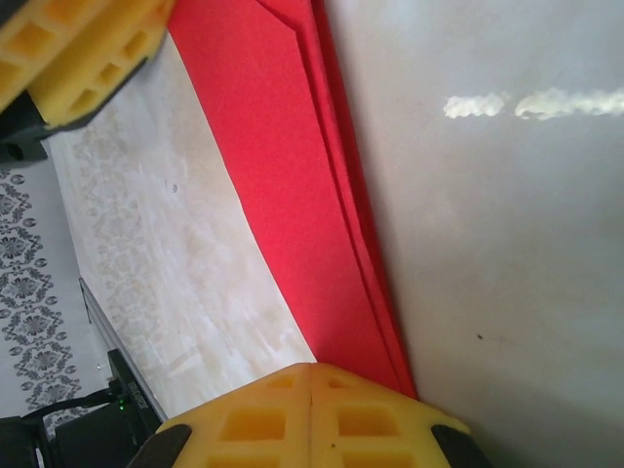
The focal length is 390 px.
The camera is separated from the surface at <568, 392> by 2.0 in.
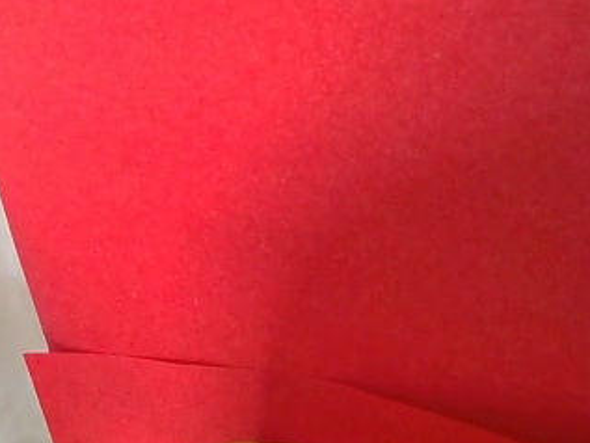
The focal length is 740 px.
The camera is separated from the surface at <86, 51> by 3.7 in.
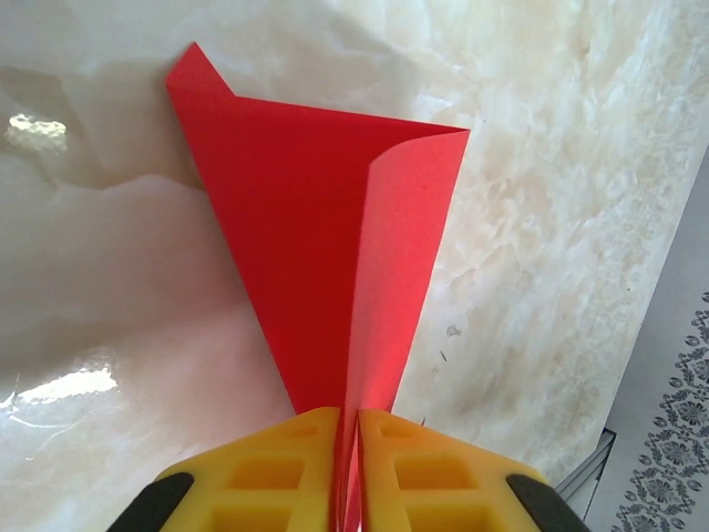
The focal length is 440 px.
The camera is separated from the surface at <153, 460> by 4.6 in.
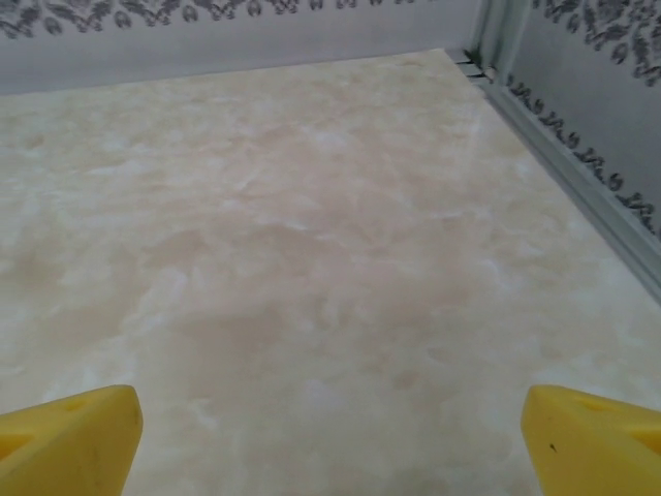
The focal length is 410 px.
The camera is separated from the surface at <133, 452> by 3.6 in.
